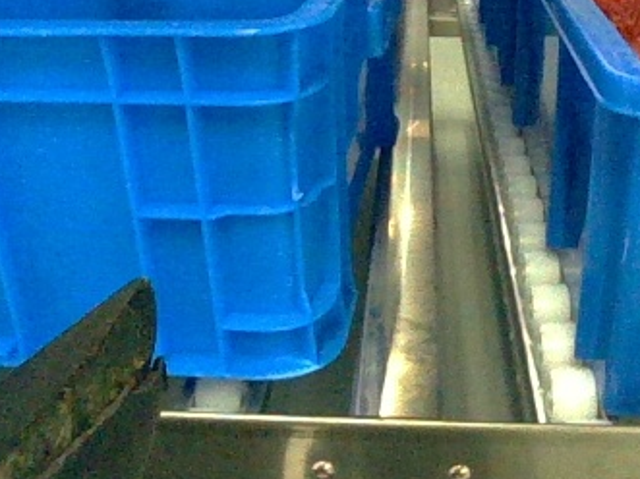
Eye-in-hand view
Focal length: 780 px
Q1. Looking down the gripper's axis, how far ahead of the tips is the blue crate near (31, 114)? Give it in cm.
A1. The blue crate near (31, 114): 18 cm.

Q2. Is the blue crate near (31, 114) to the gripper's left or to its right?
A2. Left.

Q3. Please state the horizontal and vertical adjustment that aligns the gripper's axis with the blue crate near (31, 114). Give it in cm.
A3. The gripper should go 16 cm left and 8 cm down.

